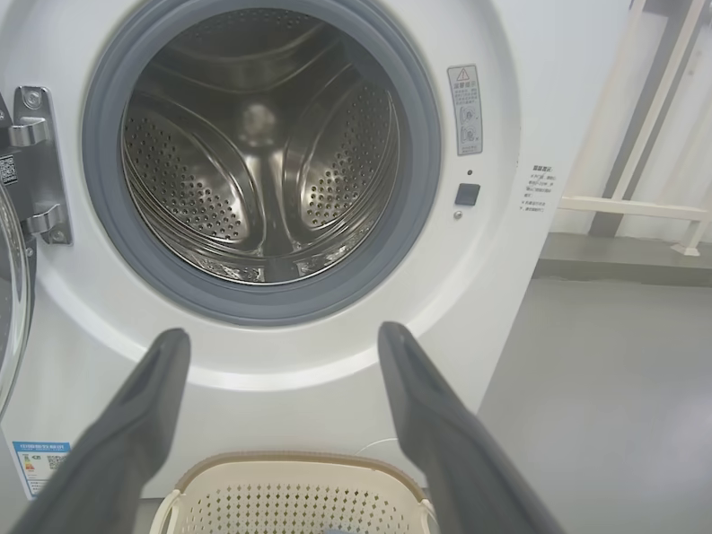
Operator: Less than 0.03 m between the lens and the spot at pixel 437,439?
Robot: No.
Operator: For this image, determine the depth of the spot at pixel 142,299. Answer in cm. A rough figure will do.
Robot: Roughly 44 cm from the viewpoint.
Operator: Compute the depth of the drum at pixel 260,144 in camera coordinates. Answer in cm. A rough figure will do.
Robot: Around 74 cm.
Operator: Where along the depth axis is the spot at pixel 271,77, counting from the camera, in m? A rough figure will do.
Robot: The depth is 0.69 m.
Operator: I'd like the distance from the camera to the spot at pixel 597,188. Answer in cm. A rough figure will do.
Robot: Its depth is about 165 cm.
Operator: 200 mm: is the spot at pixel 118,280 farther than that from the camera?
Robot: Yes.
